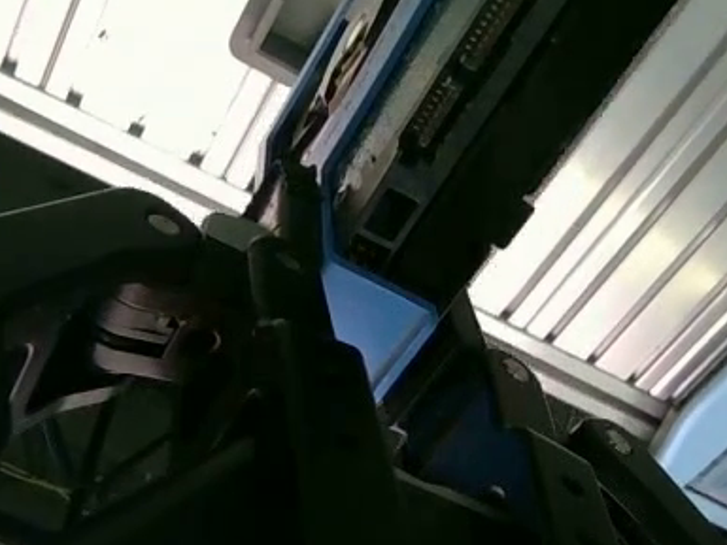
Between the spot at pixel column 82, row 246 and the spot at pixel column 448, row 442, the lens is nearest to the spot at pixel column 82, row 246.
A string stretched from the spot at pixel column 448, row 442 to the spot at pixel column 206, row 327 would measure 0.044 m.
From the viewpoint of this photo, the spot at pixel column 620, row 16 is 0.102 m away.
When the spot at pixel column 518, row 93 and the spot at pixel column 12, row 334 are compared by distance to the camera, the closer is the spot at pixel column 12, row 334.
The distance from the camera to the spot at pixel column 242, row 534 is 0.073 m.
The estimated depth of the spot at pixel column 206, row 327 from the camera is 0.108 m.
